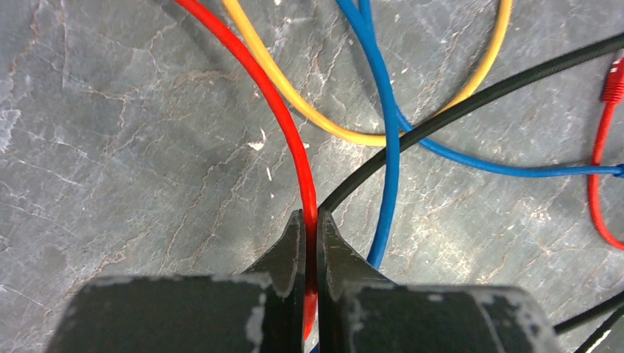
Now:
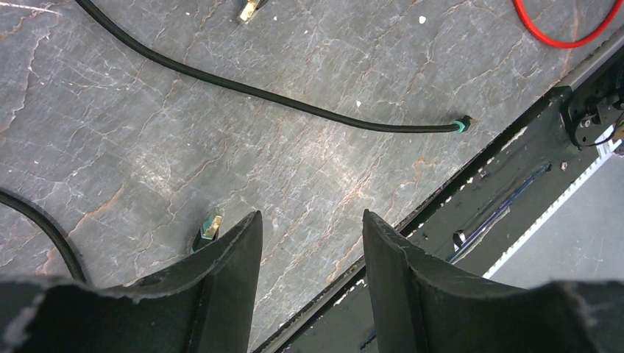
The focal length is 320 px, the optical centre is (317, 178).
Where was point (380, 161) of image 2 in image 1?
out of view
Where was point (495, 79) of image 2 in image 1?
[575, 304]
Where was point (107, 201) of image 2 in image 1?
out of view
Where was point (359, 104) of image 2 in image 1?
out of view
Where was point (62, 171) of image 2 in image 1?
out of view
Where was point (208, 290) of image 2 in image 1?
on the gripper
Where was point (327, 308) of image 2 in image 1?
out of view
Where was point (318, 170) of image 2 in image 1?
out of view
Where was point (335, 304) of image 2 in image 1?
out of view
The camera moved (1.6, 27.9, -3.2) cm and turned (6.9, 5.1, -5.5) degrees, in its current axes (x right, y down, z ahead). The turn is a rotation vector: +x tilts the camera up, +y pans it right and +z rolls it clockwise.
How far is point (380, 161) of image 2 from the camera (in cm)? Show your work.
In image 1: out of view, so can't triangulate
Depth: about 30.1 cm
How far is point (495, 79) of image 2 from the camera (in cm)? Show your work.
In image 1: (575, 304)
Lens distortion: small
With the camera's turn undone = (575, 304) rotated by (-6.9, -5.1, 5.5) degrees = (530, 364)
Shift in y = 364 - 79 = 285 px
Pixels from centre = 364 - 178 = 186 px
Depth = (focal length * move down - pixels from centre * move ahead) / shift = (320 * 27.9 - 186 * (-3.2)) / 285 = (8928 - (-595.2)) / 285 = 9523.2 / 285 = 33.4 cm
